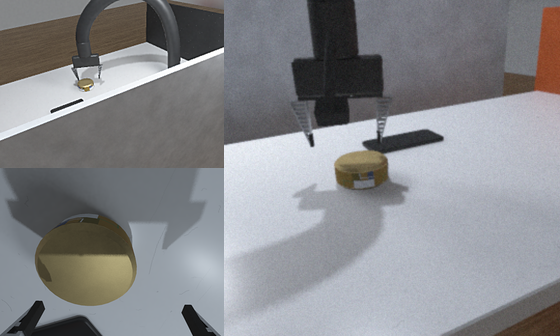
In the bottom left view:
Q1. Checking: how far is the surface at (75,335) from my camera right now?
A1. In this image, the depth of the surface at (75,335) is roughly 0.199 m.

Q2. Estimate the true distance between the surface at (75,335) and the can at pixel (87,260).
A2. The real-world distance between the surface at (75,335) and the can at pixel (87,260) is approximately 0.161 m.

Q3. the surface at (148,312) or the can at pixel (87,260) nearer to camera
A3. Comparing the surface at (148,312) and the can at pixel (87,260), the smaller distance from the camera belongs to the can at pixel (87,260).

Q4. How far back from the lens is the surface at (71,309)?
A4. The depth of the surface at (71,309) is 0.182 m.

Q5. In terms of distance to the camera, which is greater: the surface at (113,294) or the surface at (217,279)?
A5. Between the surface at (217,279) and the surface at (113,294), the one that lies farther from the camera is the surface at (217,279).

